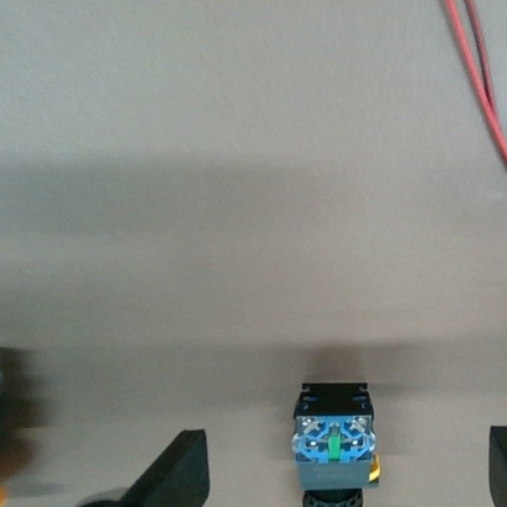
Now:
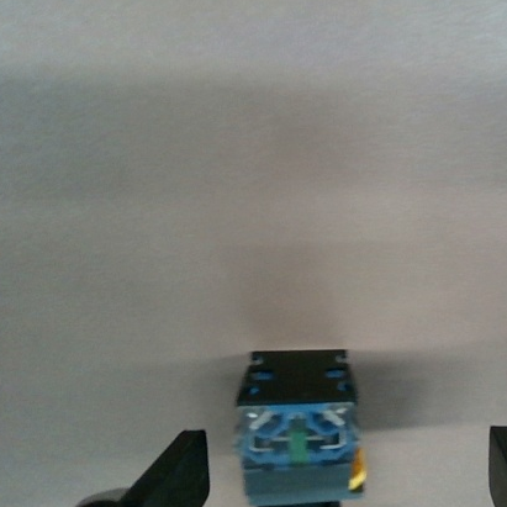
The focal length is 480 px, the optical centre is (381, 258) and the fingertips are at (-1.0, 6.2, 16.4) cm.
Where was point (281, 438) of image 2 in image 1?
[323, 440]
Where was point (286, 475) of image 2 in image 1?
[326, 467]
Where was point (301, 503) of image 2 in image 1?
[335, 489]
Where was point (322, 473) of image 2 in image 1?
[350, 466]
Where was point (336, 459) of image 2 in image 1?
[360, 456]
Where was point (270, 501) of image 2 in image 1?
[315, 486]
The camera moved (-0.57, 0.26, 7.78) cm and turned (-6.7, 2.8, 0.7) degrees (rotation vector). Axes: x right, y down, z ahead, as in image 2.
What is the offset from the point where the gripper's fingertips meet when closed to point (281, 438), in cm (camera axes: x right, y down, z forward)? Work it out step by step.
Match in image 1: (323, 440)
Lens distortion: small
Corrected for the turn = (323, 440) rotated by (6.7, -2.8, -0.7) degrees = (303, 380)
Disparity in y = 380 − 438 = -58 px
Pixels from centre = 380 − 258 = 122 px
Depth = (focal length × move down − pixels from centre × move ahead) ÷ disparity = (480 × 0.26 − 122 × 7.78) ÷ (-58) = (124.8 − 949.16) ÷ (-58) = -824.36 ÷ (-58) = 14.2 cm
Right of the camera = (x − centre x) × depth ÷ focal length = (281 − 381) × 14.2 ÷ 480 = -3.0 cm
Down from the camera = (y − centre y) × depth ÷ focal length = (438 − 258) × 14.2 ÷ 480 = 5.3 cm
Offset = (right, down, depth) − fingertips = (-3.0, 5.3, 14.2) − (-1.0, 6.2, 16.4) = (-2.0, -0.9, -2.2) cm
If I closed now, would that point be between the fingertips? maybe
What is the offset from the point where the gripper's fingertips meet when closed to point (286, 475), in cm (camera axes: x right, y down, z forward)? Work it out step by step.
Match in image 1: (326, 467)
Lens distortion: small
Corrected for the turn = (326, 467) rotated by (6.7, -2.8, -0.7) degrees = (307, 405)
Disparity in y = 405 − 475 = -70 px
Pixels from centre = 405 − 258 = 147 px
Depth = (focal length × move down − pixels from centre × move ahead) ÷ disparity = (480 × 0.26 − 147 × 7.78) ÷ (-70) = (124.8 − 1143.66) ÷ (-70) = -1018.86 ÷ (-70) = 14.6 cm
Right of the camera = (x − centre x) × depth ÷ focal length = (286 − 381) × 14.6 ÷ 480 = -2.9 cm
Down from the camera = (y − centre y) × depth ÷ focal length = (475 − 258) × 14.6 ÷ 480 = 6.6 cm
Offset = (right, down, depth) − fingertips = (-2.9, 6.6, 14.6) − (-1.0, 6.2, 16.4) = (-1.9, 0.4, -1.8) cm
If I closed now, would that point be between the fingertips? yes
